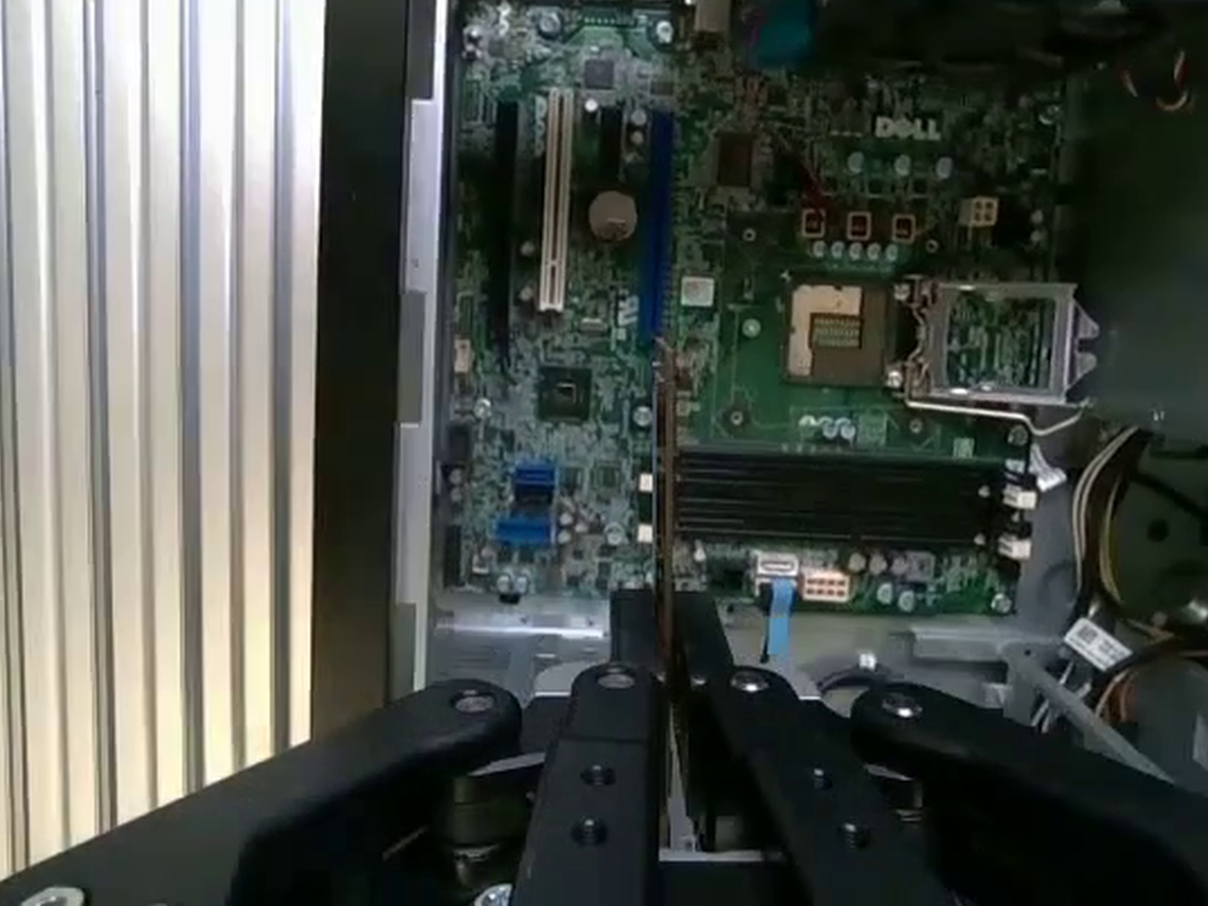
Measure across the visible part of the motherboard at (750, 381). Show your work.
Physical span ~ 21.4 cm
Edges: (742, 595), (763, 71)
Span in pixels = sqrt((763 - 742)**2 + (595 - 71)**2) = 524 px
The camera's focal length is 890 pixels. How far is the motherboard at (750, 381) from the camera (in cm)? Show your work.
Distance from the camera = focal length * physical span / span in pixels = 890 * 21.4 / 524 = 36.3 cm
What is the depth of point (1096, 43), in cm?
26.5
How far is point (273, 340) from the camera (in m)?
0.381
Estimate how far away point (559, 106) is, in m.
0.340
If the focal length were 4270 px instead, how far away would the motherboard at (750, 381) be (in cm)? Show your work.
Distance from the camera = focal length * physical span / span in pixels = 4270 * 21.4 / 524 = 174.4 cm
